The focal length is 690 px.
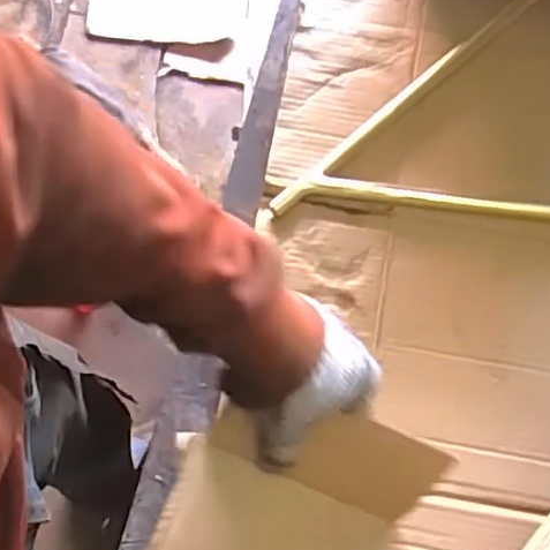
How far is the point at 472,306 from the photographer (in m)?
0.57

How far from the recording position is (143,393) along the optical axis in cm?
130.4

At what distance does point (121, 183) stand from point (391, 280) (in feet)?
0.97

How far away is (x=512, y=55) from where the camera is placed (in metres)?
0.63

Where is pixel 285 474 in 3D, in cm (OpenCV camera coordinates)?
(0.8, 15.2, 51.2)

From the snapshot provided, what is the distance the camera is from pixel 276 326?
394 mm

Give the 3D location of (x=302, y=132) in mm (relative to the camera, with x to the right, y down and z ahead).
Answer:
(25, -125, 634)

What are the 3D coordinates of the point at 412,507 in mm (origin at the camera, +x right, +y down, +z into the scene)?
(105, 179, 514)

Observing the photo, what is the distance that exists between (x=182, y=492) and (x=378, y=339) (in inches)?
7.95

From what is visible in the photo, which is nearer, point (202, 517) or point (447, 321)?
point (202, 517)

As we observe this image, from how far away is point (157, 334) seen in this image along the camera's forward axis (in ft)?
4.26

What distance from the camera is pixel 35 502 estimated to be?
18.72 inches

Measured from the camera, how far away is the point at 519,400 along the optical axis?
21.69 inches

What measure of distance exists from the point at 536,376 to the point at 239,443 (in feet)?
0.81

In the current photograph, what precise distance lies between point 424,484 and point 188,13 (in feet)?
4.03

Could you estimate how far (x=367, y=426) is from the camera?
475mm

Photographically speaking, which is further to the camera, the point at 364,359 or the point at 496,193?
the point at 496,193

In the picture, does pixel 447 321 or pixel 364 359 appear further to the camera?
pixel 447 321

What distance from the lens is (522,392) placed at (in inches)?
21.75

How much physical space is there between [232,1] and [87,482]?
1006 mm

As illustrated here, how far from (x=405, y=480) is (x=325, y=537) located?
0.07m
